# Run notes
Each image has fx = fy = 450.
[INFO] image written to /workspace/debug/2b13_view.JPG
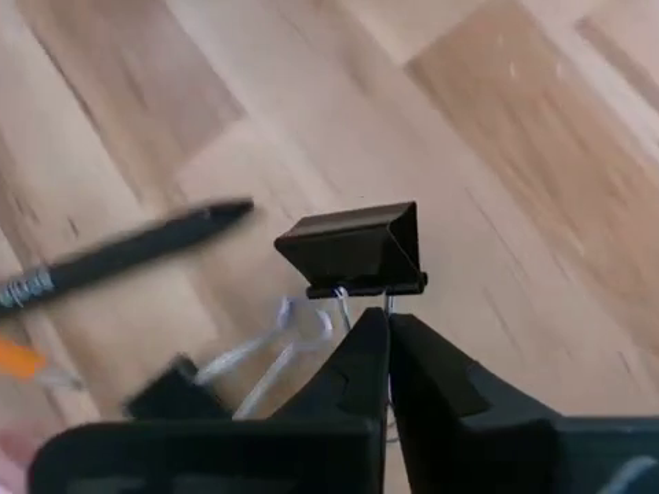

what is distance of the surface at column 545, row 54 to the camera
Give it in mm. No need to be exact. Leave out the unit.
122
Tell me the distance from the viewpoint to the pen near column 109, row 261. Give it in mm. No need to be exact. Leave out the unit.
132
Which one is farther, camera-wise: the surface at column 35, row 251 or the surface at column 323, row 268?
surface at column 35, row 251
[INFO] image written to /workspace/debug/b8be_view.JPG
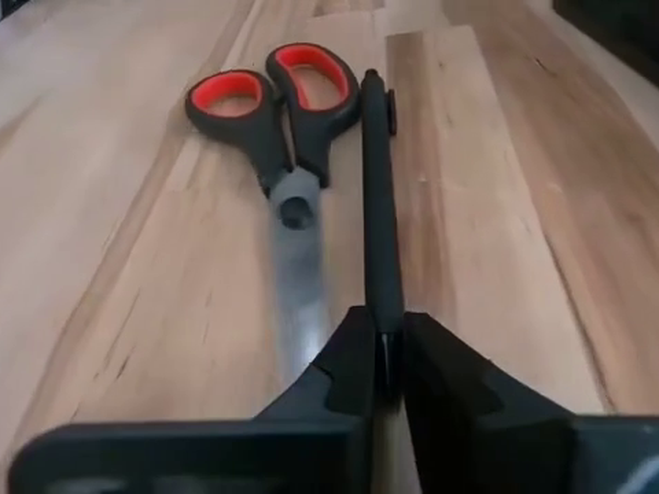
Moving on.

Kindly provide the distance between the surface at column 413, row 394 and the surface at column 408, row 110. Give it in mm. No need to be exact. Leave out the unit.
132
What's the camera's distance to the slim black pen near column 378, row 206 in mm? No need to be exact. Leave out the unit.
127
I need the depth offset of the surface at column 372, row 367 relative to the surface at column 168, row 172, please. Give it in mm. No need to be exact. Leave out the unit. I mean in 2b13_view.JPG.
-69
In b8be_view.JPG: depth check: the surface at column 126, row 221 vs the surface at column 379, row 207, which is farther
surface at column 126, row 221
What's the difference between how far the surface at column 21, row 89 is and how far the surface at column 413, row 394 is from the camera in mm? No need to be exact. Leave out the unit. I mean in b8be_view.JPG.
193
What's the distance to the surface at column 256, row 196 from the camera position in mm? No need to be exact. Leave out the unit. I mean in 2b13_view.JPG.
134
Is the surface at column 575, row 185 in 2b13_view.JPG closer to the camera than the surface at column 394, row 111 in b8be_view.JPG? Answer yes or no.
yes
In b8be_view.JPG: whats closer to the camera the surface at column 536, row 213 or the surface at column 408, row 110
surface at column 536, row 213
